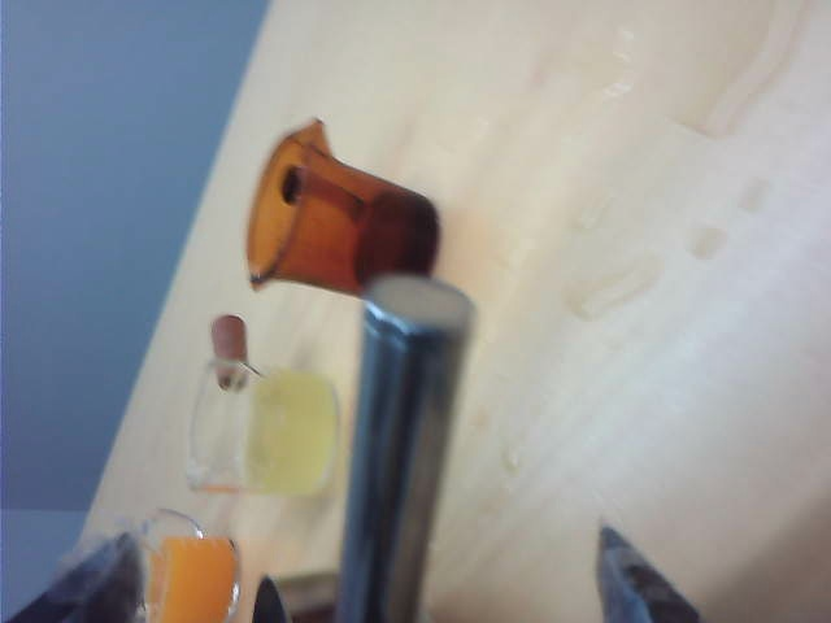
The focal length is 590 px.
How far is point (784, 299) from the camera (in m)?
0.124
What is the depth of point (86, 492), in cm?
234.0
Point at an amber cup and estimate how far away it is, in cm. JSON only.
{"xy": [330, 226], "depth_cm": 21.3}
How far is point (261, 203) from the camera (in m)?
0.251
